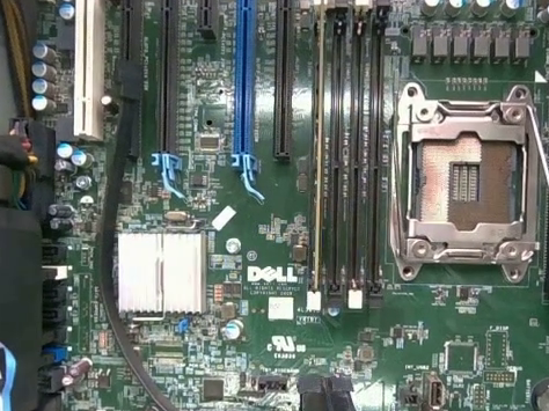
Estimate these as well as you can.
If this photo is mirrored horizontally, which side of the CPU socket near x=465, y=155 will the heatsink near x=161, y=265 be on, right or left?

right

If the CPU socket near x=465, y=155 were exchanged with the heatsink near x=161, y=265, would the CPU socket near x=465, y=155 have to travel leftward in the camera's view?

yes

Sorting the image centre and the motherboard near x=367, y=196 by x descending, which comes first, the object or the centre?

the object

